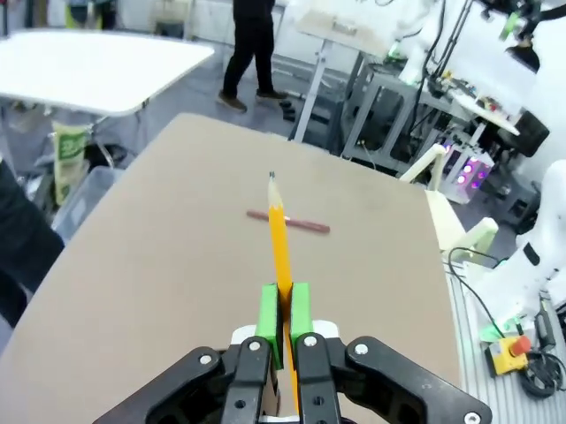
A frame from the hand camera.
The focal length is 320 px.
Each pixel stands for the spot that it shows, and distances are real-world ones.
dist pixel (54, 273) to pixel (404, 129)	249 cm
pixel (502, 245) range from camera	232 cm
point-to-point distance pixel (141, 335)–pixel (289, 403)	19 cm
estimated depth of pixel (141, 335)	33 cm
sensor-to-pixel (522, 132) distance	245 cm
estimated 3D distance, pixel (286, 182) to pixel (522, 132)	306 cm
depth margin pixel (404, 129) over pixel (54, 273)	201 cm
